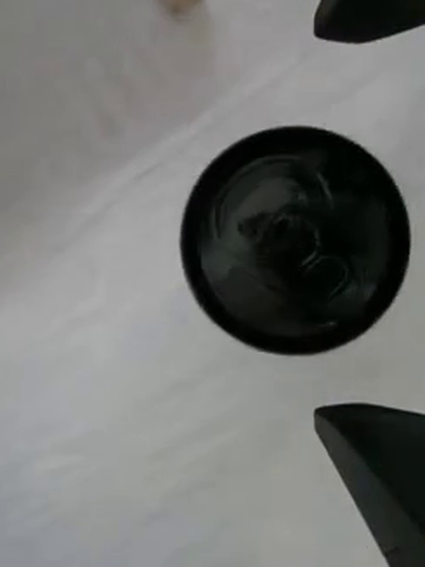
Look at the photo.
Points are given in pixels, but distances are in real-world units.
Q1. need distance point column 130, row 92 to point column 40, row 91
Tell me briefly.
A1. They're about 1.9 inches apart.

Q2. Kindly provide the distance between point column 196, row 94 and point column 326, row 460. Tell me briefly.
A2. I'd say 7.8 inches.

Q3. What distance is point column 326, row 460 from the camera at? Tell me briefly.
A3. Estimated at 11.3 inches.

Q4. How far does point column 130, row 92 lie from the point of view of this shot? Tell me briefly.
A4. Close to 11.4 inches.

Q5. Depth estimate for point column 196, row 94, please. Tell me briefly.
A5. It's about 11.2 inches away.

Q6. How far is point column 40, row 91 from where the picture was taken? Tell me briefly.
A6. I'd estimate 11.5 inches.

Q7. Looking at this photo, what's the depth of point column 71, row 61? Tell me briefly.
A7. Its depth is about 11.4 inches.

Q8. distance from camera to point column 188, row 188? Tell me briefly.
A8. 11.3 inches from the camera.

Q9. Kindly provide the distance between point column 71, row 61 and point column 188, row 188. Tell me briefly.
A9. Close to 3.5 inches.

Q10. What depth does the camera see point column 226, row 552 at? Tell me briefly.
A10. It's 11.6 inches away.

